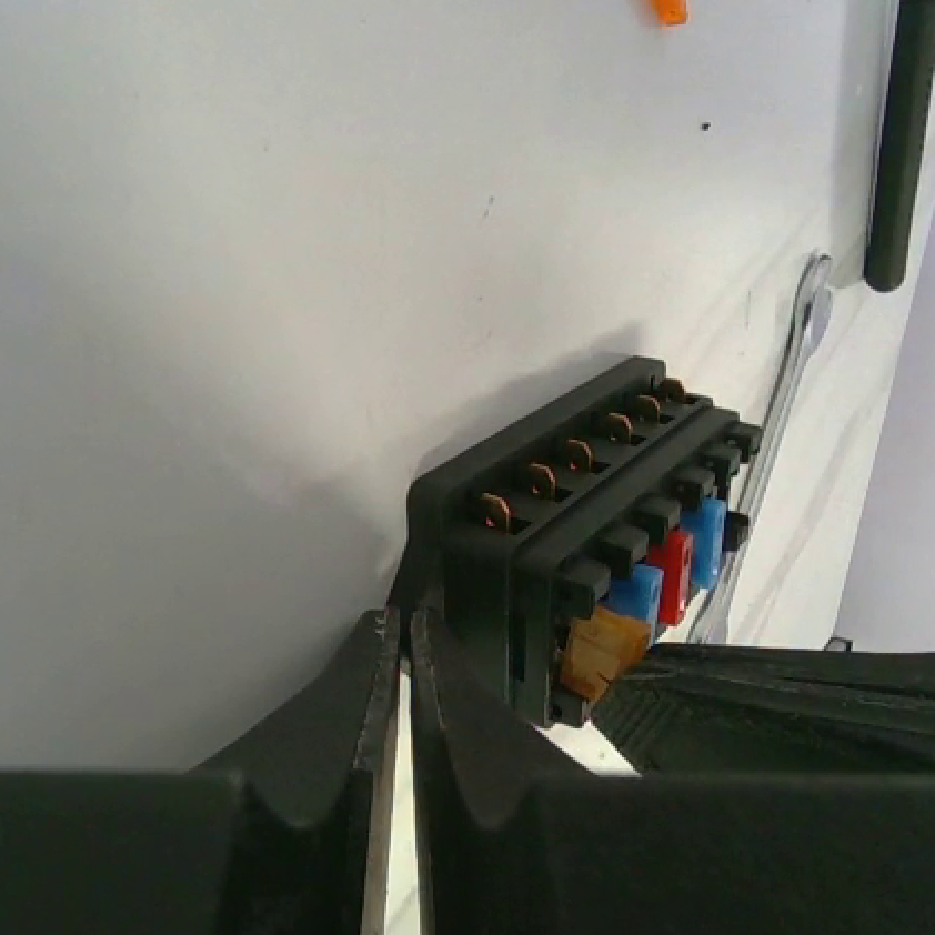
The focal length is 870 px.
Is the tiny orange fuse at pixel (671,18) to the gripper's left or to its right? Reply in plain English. From what I can see, right.
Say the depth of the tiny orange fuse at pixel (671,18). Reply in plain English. Estimated at 18.0 centimetres.
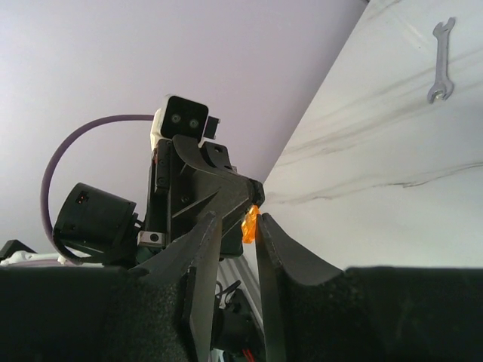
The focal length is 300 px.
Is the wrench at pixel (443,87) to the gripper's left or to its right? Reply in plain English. From what I can see, right.
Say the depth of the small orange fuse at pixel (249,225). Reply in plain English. Estimated at 16.0 centimetres.
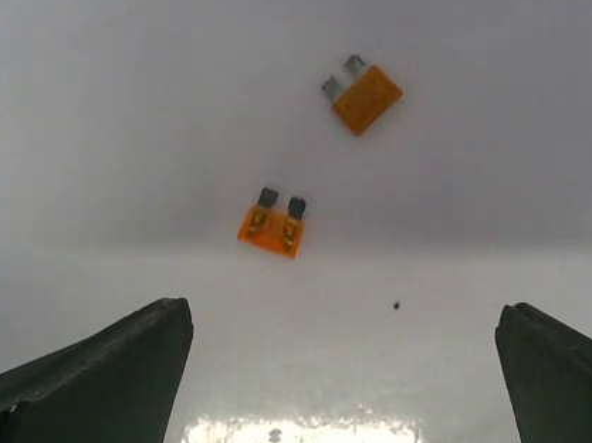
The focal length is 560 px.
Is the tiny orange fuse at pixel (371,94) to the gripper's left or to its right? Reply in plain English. From what I can see, right.
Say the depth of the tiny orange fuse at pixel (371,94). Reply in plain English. Estimated at 16.6 centimetres.
